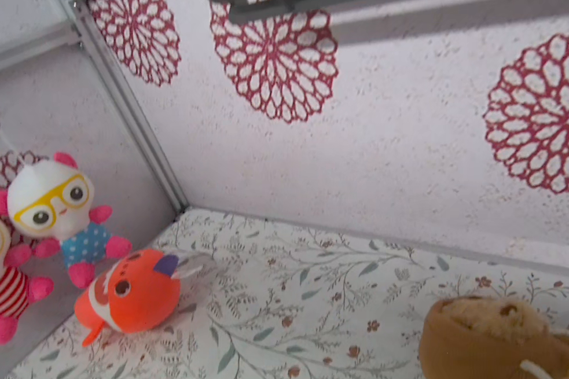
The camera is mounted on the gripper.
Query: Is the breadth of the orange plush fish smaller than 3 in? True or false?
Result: False.
